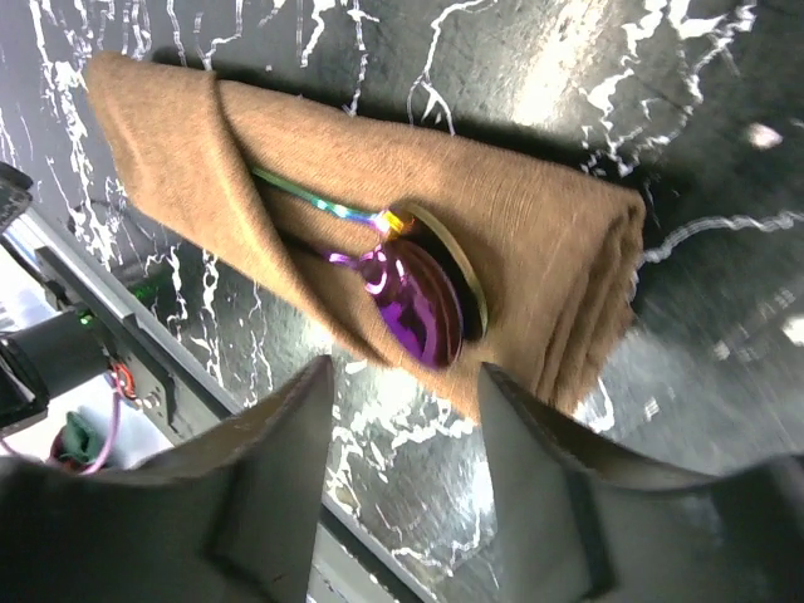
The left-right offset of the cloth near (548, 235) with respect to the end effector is 3.6 centimetres right.
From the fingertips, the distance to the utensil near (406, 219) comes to 4.5 centimetres.
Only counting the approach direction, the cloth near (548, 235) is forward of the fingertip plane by 0.8 centimetres.
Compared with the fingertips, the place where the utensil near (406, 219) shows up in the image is higher.
